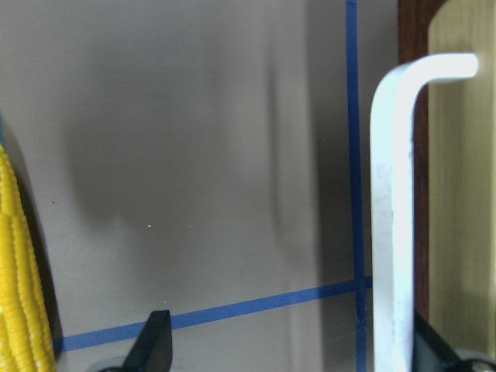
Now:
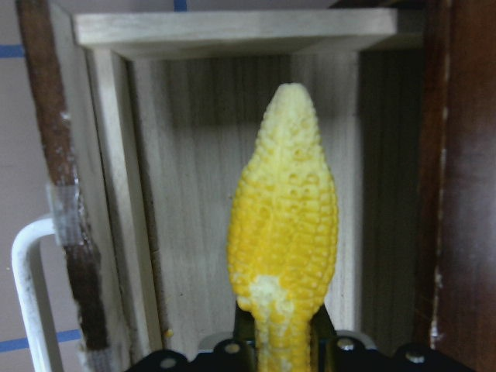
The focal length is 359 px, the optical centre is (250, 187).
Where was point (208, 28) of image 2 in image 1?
out of view
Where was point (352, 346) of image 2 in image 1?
on the gripper
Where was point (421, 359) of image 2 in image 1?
on the gripper
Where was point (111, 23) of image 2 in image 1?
out of view
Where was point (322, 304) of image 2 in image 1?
moved
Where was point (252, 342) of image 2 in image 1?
on the gripper
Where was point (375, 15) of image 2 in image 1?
out of view
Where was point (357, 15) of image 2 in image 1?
out of view
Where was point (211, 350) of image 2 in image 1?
on the gripper
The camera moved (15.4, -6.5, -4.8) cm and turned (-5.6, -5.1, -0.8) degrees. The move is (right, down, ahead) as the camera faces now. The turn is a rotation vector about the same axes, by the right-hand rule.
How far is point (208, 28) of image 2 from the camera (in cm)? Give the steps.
Same point in image 1: out of view, so can't triangulate
Estimated depth ≈ 13.3 cm
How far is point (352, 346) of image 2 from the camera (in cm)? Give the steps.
Same point in image 1: it moves with the camera, so can't triangulate
Estimated depth ≈ 11.1 cm
